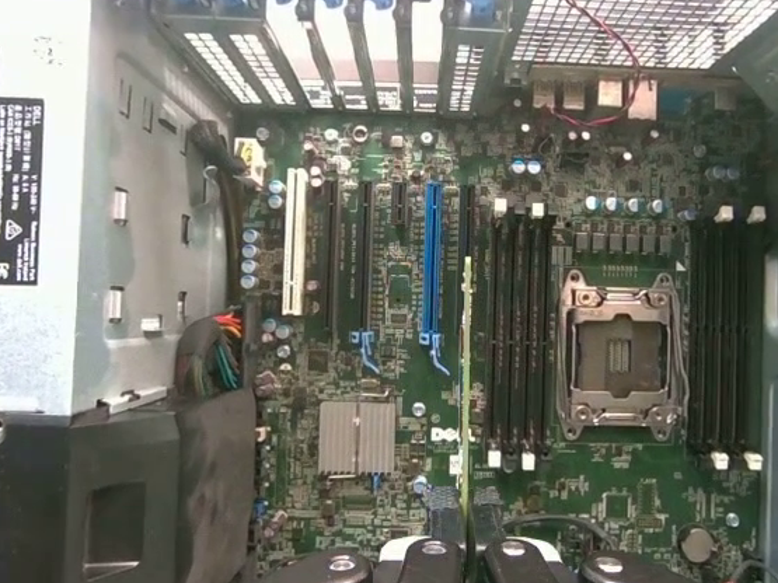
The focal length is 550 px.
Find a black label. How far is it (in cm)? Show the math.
Pixel: (14, 188)
Endpoints: (16, 98), (16, 285)
Span in the image = 285 - 98 = 187 px
True span ~ 6.4 cm
Depth = focal length * true span / span in the image = 550 * 6.4 / 187 = 18.8 cm
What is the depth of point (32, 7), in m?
0.19
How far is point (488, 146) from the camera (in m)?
0.34
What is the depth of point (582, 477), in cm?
33.7
